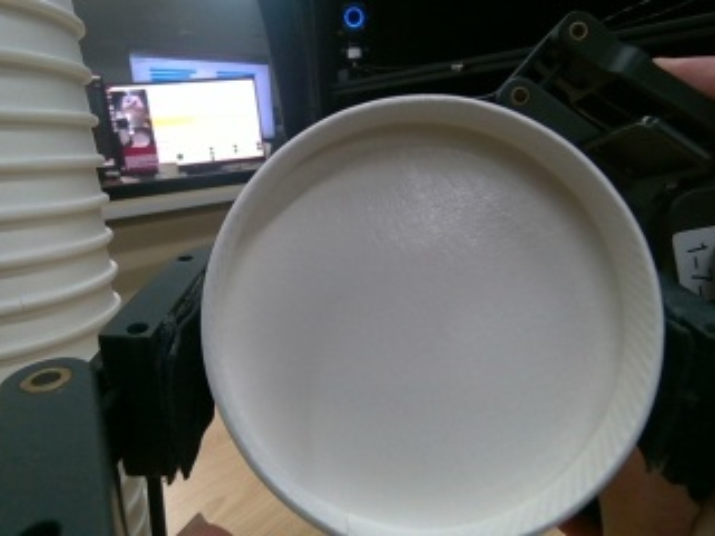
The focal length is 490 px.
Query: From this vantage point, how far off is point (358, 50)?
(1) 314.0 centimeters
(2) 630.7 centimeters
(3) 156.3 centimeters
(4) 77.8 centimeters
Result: 3
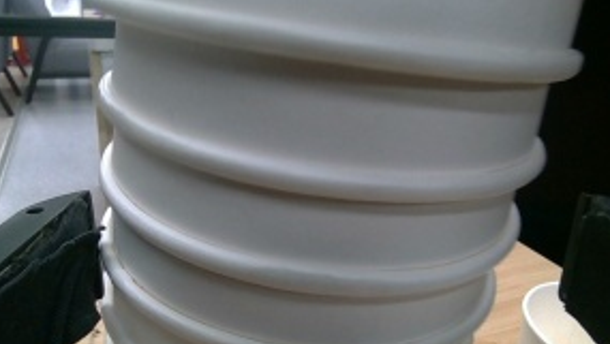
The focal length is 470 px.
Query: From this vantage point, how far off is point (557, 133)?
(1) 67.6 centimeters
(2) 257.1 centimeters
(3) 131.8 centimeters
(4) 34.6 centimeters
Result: 3
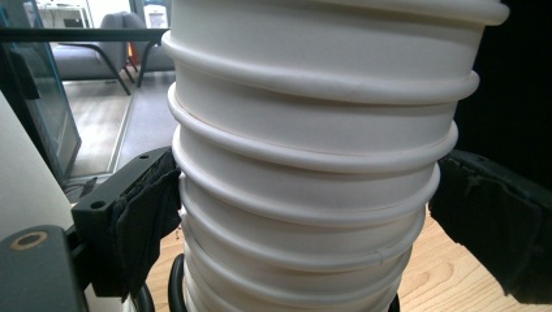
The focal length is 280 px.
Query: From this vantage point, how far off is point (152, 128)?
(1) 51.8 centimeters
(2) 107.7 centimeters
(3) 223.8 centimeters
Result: 3
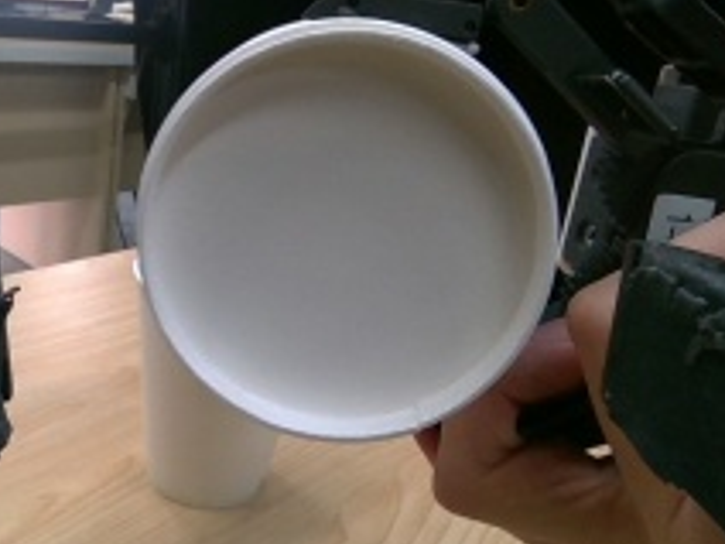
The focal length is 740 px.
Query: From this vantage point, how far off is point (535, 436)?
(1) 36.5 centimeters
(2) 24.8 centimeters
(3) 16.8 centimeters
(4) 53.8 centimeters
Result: 3
